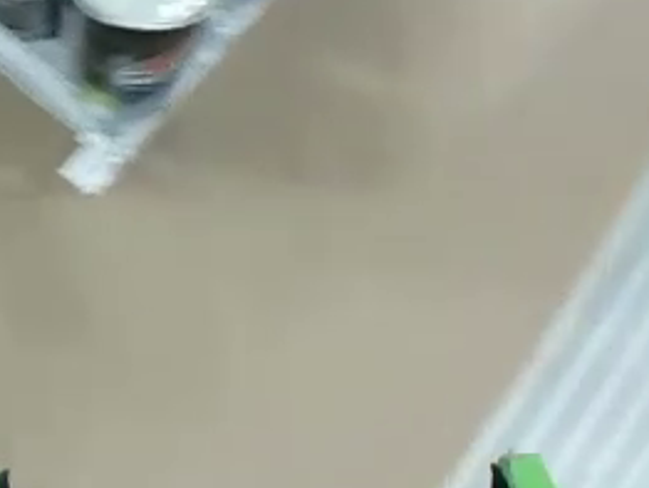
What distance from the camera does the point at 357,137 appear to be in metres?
0.420

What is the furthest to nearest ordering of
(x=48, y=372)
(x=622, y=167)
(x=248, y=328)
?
1. (x=622, y=167)
2. (x=248, y=328)
3. (x=48, y=372)

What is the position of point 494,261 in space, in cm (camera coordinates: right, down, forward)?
(8.4, 0.9, 43.8)

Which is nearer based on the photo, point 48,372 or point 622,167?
point 48,372

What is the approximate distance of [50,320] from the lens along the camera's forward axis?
1.228 ft

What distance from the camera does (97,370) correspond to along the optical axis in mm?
379

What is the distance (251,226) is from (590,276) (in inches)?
7.17

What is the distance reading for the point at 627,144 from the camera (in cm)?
46.6

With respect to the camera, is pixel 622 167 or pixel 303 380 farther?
pixel 622 167

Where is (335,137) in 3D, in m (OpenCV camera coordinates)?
(0.006, -0.050, 0.417)

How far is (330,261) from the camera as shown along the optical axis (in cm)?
41.3

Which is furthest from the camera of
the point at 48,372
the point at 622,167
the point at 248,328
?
the point at 622,167

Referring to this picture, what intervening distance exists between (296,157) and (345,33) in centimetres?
6.7

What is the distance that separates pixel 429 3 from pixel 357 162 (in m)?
0.092

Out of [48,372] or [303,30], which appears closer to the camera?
[48,372]

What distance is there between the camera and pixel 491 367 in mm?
434

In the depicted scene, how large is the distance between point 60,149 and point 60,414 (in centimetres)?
11.7

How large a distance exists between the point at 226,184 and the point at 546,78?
18.0cm

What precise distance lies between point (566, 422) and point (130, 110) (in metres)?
0.385

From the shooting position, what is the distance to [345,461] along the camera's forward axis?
0.410 meters

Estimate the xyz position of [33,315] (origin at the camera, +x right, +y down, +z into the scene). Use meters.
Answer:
(-0.126, 0.032, 0.372)

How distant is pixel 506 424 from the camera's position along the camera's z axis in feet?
1.906

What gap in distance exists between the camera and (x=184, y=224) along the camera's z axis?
39.4 centimetres
